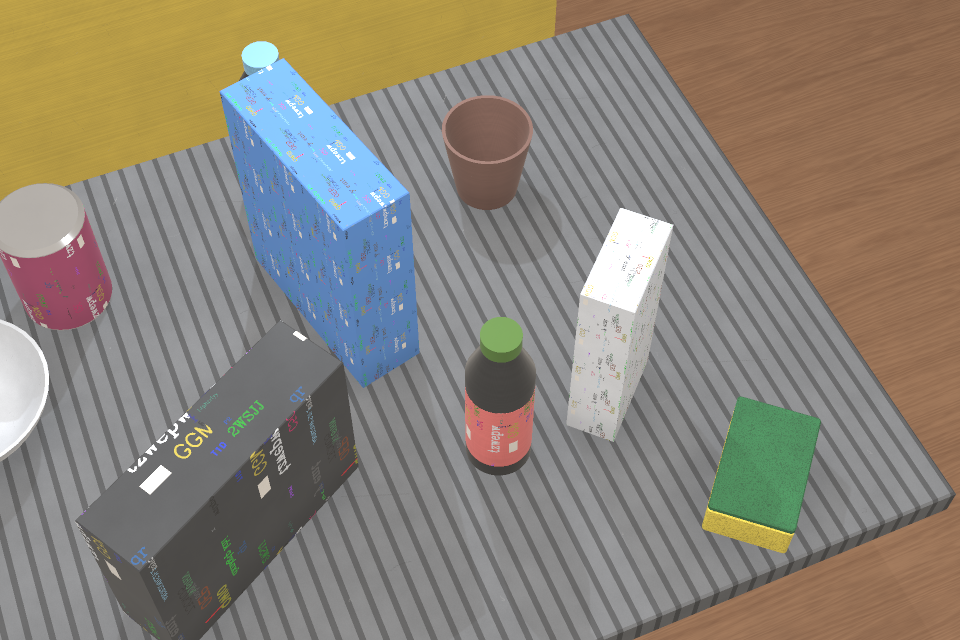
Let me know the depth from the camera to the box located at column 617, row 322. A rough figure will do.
98 centimetres.
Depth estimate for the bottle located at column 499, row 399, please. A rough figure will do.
100 centimetres.
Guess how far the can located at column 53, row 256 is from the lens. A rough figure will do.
109 centimetres.
